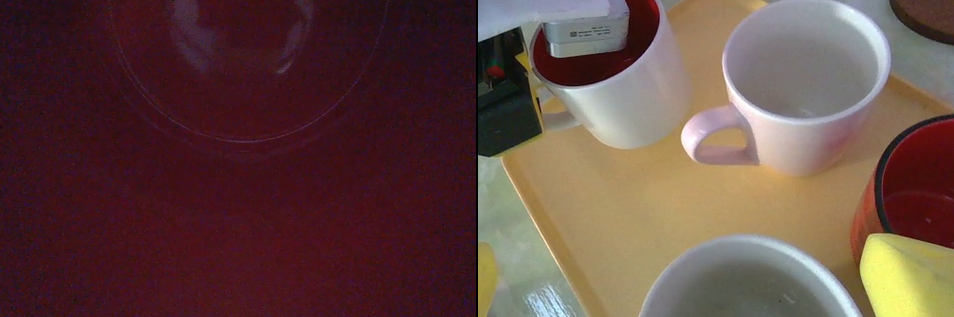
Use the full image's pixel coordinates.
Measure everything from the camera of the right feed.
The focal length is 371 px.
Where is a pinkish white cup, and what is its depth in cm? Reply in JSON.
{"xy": [806, 102], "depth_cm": 26.8}
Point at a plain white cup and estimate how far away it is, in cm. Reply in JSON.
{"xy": [754, 292], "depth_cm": 19.9}
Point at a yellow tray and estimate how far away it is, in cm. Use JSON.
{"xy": [613, 215], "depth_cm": 27.2}
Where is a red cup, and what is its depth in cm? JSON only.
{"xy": [920, 187], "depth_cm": 22.1}
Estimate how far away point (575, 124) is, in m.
0.24
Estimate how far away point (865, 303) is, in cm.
21.0
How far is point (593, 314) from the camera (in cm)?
23.6
